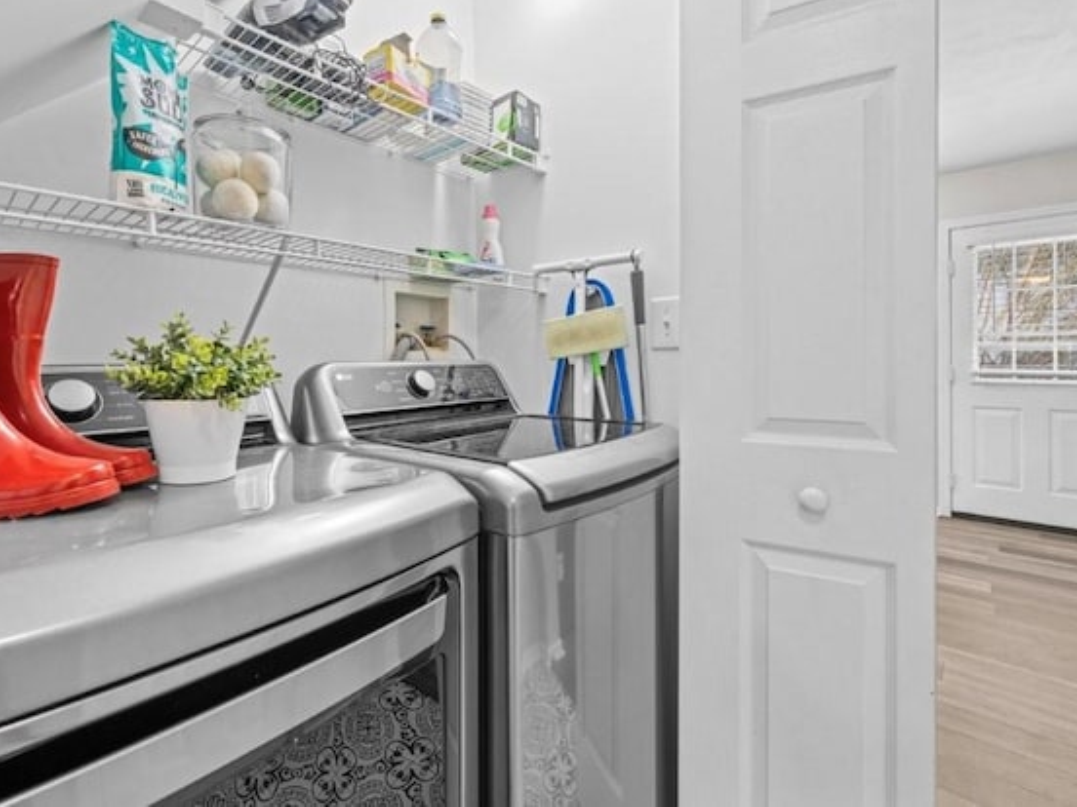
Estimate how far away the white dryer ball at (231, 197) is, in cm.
108.8
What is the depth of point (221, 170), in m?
1.099
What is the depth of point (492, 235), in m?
1.827
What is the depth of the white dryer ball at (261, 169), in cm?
113.9
